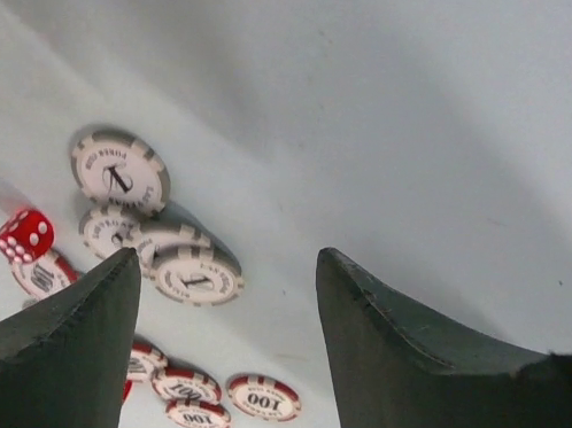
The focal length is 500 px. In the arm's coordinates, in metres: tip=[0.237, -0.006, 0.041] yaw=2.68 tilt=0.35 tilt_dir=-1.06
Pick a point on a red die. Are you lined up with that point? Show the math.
Red die: at (25, 234)
Going straight down, the gripper lands at: (255, 186)
Gap right in the image ~ -0.098 m
Gap up in the image ~ -0.037 m
Image right, in the arm's axes = (cos(yaw), sin(yaw)) = (cos(2.68), sin(2.68)) = (-0.895, 0.445)
Image up, in the arm's axes = (-sin(yaw), cos(yaw)) = (-0.445, -0.895)
Move = gap right * image right + gap up * image up = -0.098 * (-0.895, 0.445) + (-0.037) * (-0.445, -0.895) = (0.104, -0.010) m
New position = tip + move = (0.237, -0.006) + (0.104, -0.010) = (0.341, -0.016) m
Distance to move = sqrt(0.104**2 + (-0.010)**2) = 0.104 m
Lined up (within 0.02 m)? 0.104 >= 0.02, so no
